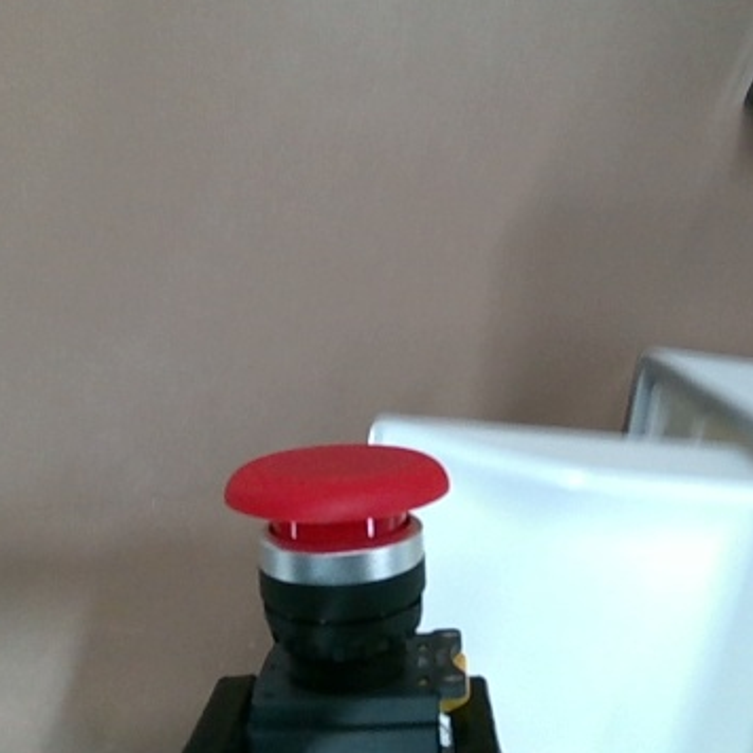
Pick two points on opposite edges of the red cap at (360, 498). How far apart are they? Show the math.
Physical size ≈ 3.8 cm
Opposite edges: (225, 498), (438, 498)
Size in pixels = 438 - 225 = 213 px
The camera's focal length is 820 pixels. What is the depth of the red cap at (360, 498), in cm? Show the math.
Distance from the camera = focal length · physical size / size in pixels = 820 · 3.8 / 213 = 14.6 cm
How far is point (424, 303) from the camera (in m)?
0.46
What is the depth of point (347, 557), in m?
0.14
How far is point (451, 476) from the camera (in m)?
0.29
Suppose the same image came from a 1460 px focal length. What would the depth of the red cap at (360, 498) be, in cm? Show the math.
Distance from the camera = focal length · physical size / size in pixels = 1460 · 3.8 / 213 = 26.0 cm
